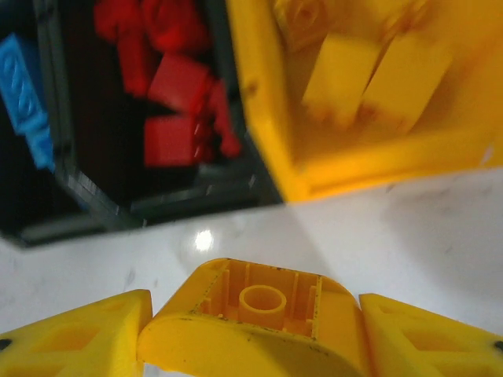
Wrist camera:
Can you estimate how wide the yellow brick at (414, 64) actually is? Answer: 0.032 meters
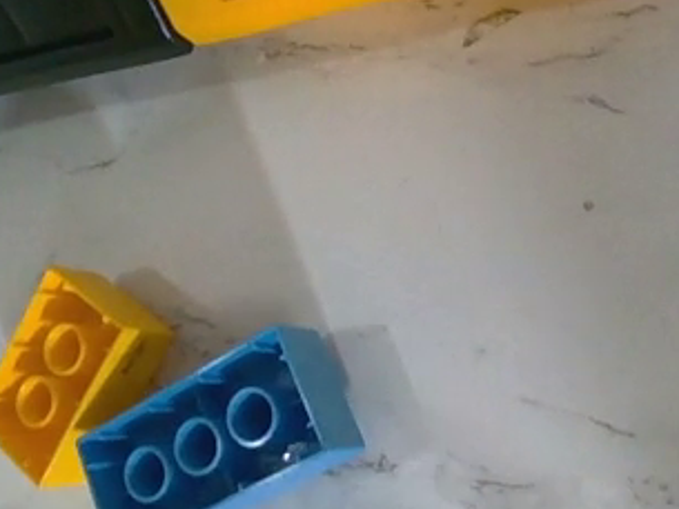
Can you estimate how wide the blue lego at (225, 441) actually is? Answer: 0.033 meters
